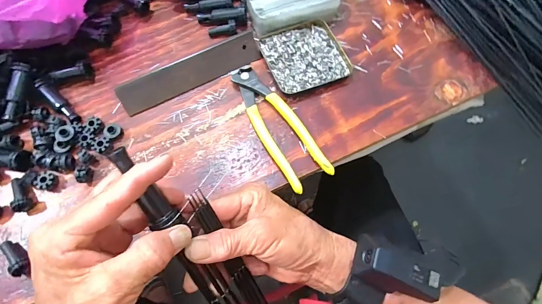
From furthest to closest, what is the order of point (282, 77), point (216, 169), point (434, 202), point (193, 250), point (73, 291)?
point (434, 202) → point (282, 77) → point (216, 169) → point (193, 250) → point (73, 291)

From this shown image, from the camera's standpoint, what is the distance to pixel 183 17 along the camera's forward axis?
0.405 meters

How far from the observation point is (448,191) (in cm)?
104.0

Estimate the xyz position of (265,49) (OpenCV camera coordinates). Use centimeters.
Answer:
(-0.7, -13.1, 37.4)

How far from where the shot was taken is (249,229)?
231 millimetres

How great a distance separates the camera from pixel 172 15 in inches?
16.02

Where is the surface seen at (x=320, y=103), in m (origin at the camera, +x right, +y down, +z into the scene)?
(0.061, -0.059, 0.357)

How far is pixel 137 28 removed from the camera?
15.72 inches

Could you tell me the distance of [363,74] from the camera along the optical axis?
0.369 meters

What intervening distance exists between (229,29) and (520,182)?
1.143 m

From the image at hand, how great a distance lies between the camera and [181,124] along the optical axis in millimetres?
346

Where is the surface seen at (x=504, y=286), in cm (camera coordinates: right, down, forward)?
(73.1, 41.9, 91.9)

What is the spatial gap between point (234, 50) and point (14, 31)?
235 millimetres

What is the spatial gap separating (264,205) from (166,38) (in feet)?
0.911

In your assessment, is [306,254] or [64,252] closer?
[64,252]

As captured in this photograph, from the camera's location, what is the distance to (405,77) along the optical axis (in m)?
0.372

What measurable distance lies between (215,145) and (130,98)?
4.50 inches

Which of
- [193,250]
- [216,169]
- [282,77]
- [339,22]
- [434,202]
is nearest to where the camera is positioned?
[193,250]

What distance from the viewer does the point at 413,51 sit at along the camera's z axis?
0.383 m

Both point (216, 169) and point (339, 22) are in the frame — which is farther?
point (339, 22)

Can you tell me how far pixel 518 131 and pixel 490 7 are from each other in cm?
79.8

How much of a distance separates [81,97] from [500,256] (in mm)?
1188

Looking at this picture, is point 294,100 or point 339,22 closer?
point 294,100
